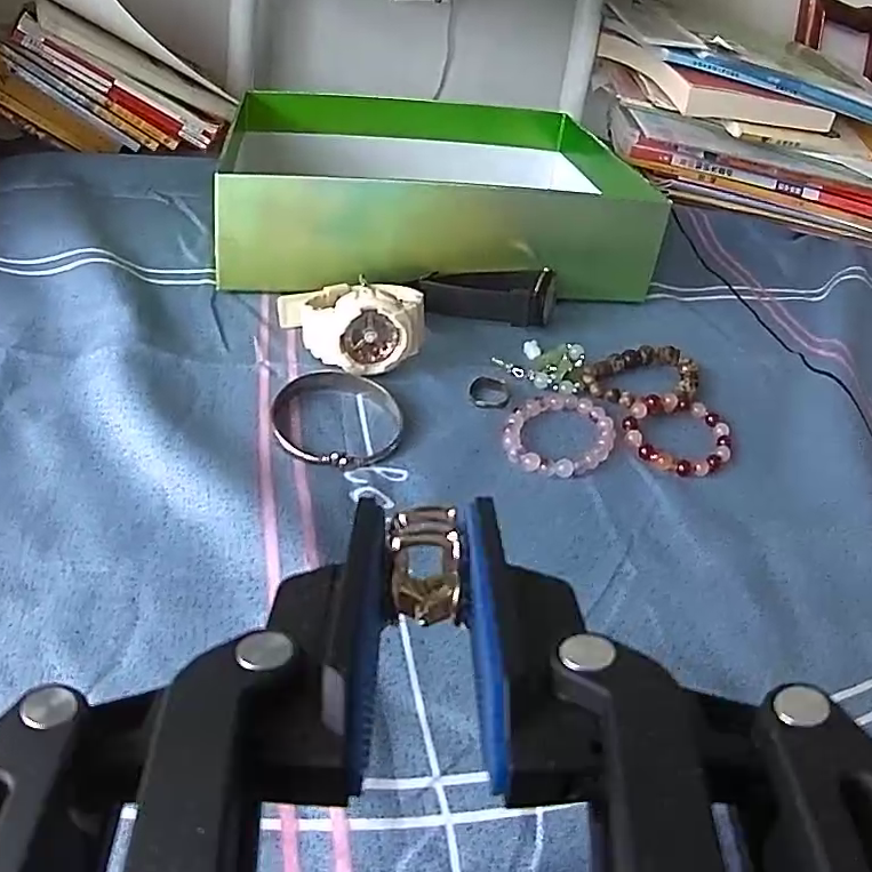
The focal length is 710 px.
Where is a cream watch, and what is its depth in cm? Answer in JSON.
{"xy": [359, 328], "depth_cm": 33.8}
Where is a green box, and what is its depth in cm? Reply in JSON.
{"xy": [334, 189], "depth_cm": 37.2}
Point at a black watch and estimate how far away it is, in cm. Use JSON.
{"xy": [518, 297], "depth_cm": 39.0}
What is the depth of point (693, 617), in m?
0.24
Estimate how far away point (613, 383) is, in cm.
36.7
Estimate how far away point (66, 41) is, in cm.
46.9
